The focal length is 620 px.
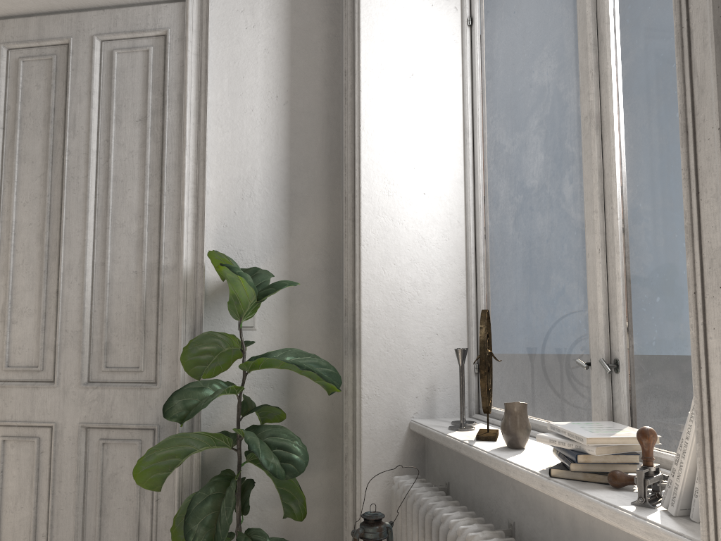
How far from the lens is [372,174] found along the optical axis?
258cm

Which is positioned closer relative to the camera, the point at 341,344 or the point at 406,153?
the point at 406,153

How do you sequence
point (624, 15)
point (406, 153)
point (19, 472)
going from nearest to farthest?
point (624, 15) < point (406, 153) < point (19, 472)

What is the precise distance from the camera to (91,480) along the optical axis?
8.96 ft

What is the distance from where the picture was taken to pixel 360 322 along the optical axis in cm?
251

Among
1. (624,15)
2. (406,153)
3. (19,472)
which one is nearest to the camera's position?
(624,15)

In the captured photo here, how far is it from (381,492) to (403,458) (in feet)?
0.51

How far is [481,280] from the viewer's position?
101 inches

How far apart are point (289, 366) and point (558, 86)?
1.37m

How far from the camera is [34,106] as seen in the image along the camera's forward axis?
2.95 m

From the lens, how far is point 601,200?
5.77ft

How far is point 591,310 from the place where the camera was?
176cm

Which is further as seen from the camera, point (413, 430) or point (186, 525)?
point (413, 430)

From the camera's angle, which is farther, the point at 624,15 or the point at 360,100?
the point at 360,100

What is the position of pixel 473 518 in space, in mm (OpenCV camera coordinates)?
(328, 704, 1810)

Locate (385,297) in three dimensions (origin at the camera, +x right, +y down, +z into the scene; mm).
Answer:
(102, 88, 2541)

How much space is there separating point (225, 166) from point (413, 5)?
1080 mm

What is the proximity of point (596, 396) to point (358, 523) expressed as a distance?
3.80 feet

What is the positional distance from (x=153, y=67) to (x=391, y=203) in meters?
1.29

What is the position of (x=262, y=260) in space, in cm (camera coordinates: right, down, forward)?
(-44, -7, 281)

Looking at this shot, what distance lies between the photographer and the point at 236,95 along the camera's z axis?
2.85m

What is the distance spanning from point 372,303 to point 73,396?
55.1 inches

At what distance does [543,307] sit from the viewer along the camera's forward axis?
211cm
